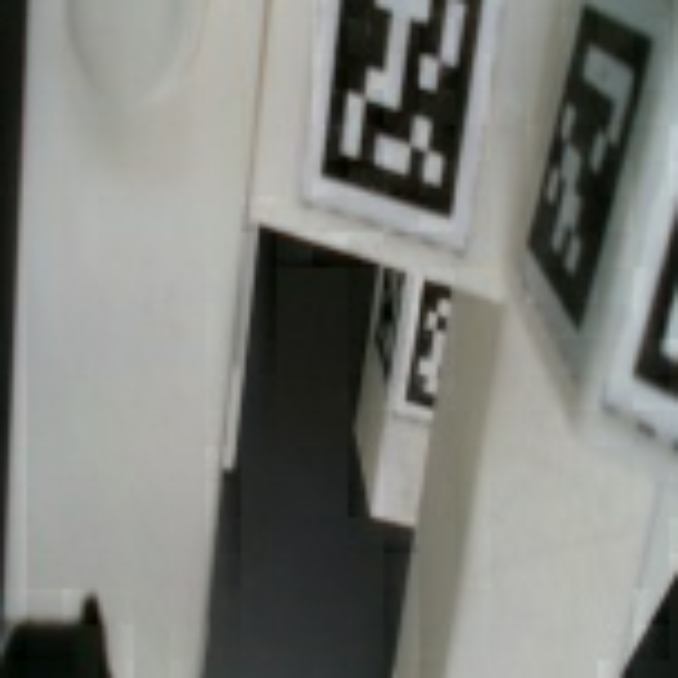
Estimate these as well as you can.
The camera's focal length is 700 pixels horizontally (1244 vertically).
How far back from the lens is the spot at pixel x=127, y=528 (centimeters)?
The depth is 11.1 cm.
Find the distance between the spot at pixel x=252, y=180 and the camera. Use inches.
Somewhere near 4.0 in.
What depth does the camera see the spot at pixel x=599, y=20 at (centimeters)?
That's 8.8 cm.
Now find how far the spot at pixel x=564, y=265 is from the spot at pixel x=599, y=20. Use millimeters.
Approximately 18 mm.
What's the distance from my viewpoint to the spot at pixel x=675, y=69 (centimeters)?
The spot at pixel x=675, y=69 sits about 7.2 cm away.
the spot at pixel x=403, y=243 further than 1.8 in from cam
Yes
